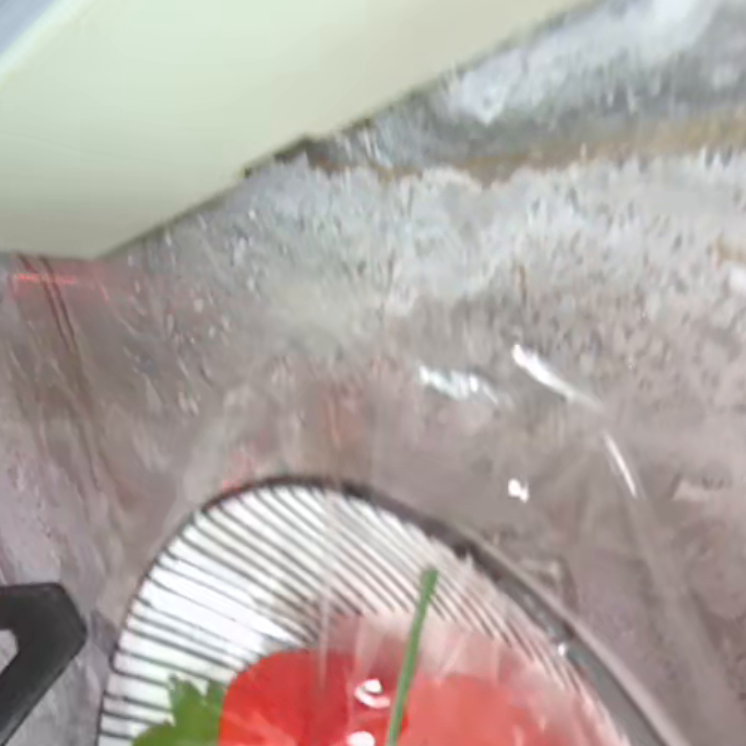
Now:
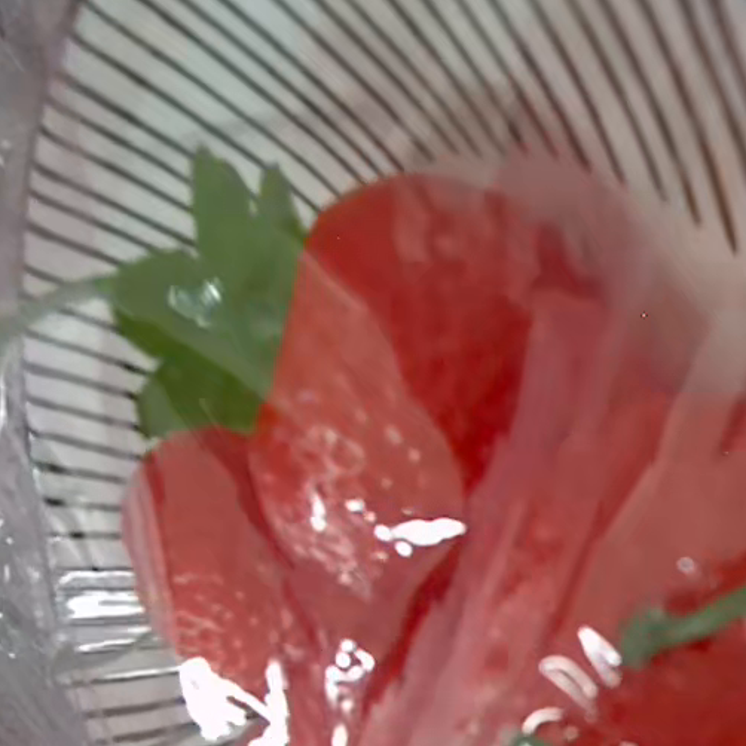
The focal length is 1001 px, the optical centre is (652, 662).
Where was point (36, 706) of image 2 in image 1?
out of view
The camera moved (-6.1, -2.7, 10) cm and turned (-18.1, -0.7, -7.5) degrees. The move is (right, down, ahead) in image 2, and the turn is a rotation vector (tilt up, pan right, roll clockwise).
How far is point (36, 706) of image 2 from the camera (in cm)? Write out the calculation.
Same point in image 1: out of view, so can't triangulate
Estimated depth ≈ 38.3 cm
